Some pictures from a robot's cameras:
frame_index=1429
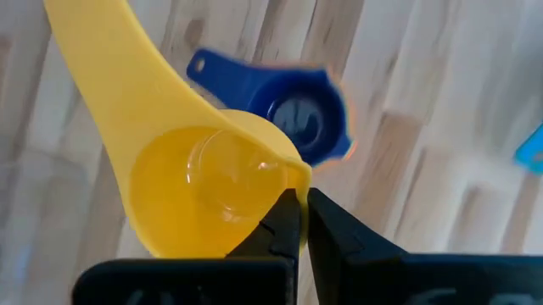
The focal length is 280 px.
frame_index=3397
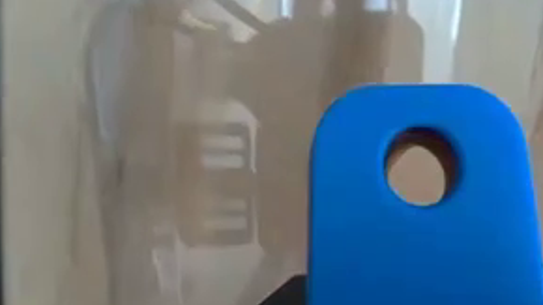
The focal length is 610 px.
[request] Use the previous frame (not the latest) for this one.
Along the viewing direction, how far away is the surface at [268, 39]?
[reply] About 0.267 m.
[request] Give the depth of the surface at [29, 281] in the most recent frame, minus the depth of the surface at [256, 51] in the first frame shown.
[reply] -0.095 m.
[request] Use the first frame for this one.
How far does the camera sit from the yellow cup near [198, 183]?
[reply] About 0.127 m.
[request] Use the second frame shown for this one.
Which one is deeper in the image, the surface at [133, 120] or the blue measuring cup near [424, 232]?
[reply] The surface at [133, 120].
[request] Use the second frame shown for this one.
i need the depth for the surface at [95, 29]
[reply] About 0.161 m.
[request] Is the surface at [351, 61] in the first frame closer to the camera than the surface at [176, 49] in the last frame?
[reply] Nope.
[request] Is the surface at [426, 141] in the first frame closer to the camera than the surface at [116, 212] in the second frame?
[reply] Nope.
